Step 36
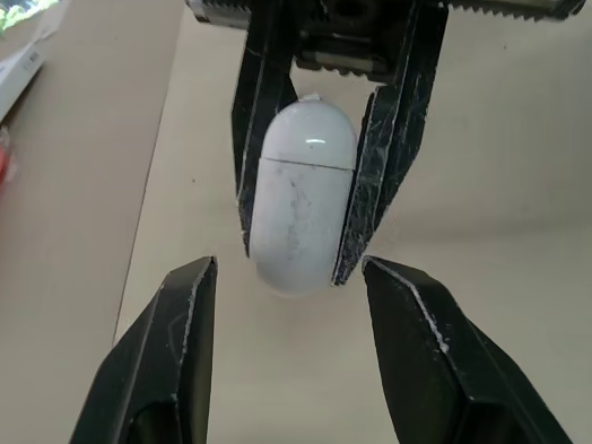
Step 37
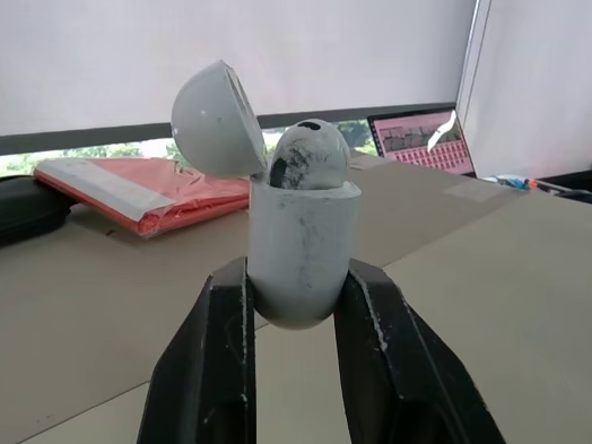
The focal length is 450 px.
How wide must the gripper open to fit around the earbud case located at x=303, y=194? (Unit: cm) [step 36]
~2.1 cm.
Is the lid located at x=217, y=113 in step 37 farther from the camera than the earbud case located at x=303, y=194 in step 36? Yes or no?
No.
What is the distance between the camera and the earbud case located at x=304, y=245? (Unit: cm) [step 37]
~8.0 cm.
